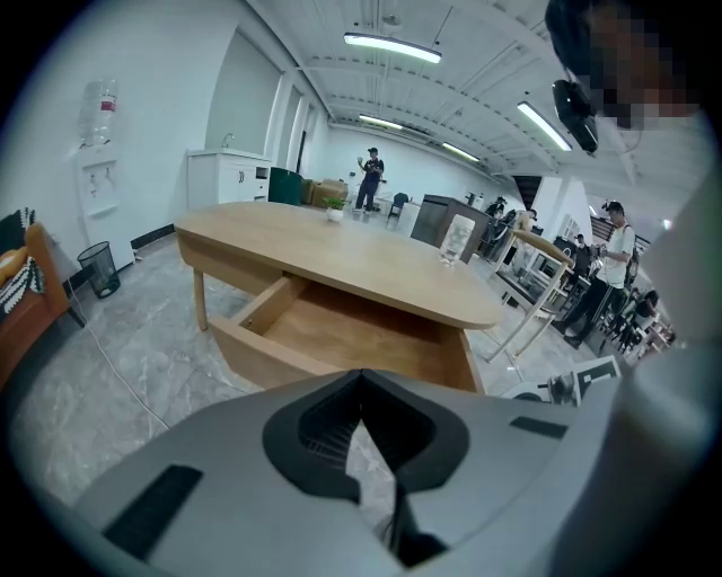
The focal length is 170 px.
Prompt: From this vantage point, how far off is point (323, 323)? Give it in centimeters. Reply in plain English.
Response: Looking through the camera, point (323, 323) is about 30.0 cm away.

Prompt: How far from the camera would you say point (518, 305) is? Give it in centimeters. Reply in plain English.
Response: From where the picture was taken, point (518, 305) is about 162.2 cm away.

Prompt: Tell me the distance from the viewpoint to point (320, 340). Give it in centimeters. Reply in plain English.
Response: The camera is separated from point (320, 340) by 27.0 cm.

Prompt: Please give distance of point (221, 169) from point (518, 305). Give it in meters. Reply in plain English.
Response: The real-world distance between point (221, 169) and point (518, 305) is approximately 3.467 m.

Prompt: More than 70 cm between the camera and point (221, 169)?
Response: Yes

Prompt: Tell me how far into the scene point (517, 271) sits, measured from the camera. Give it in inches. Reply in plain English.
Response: The distance between the lens and point (517, 271) is 117.3 in.

